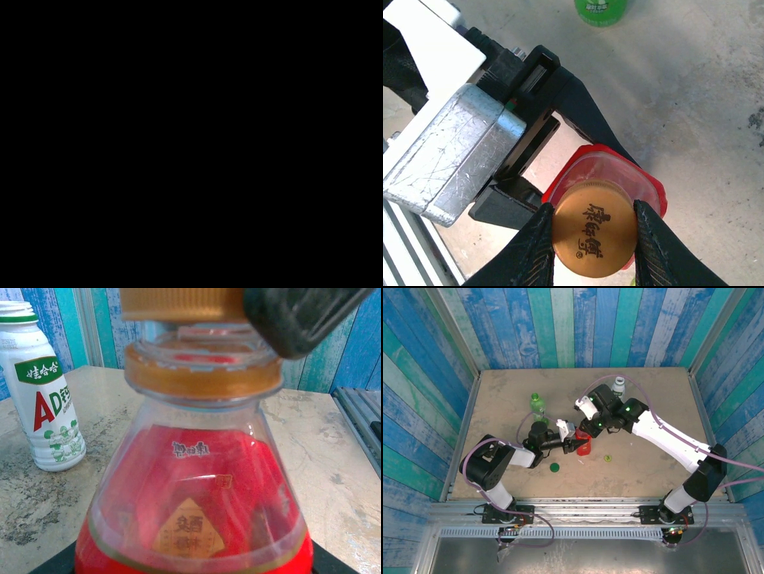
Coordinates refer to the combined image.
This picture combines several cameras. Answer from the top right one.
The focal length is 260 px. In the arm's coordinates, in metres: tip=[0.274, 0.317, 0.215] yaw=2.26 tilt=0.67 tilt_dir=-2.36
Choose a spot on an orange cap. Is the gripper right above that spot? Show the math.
Orange cap: pixel (593, 234)
Going straight down, the gripper lands at: (595, 214)
Offset right in the picture ≈ 0.001 m
Offset up in the picture ≈ -0.005 m
Picture right, in the arm's axes = (cos(yaw), sin(yaw)) = (cos(2.26), sin(2.26)) = (-0.636, 0.772)
Picture up, in the arm's axes = (-sin(yaw), cos(yaw)) = (-0.772, -0.636)
Move = offset right * picture right + offset up * picture up = 0.001 * (-0.636, 0.772) + (-0.005) * (-0.772, -0.636) = (0.003, 0.004) m
Target = tip + move = (0.274, 0.317) + (0.003, 0.004) = (0.277, 0.321) m
Length of the move = sqrt(0.003^2 + 0.004^2) = 0.005 m
Lined up (within 0.02 m)? 0.005 < 0.02, so yes
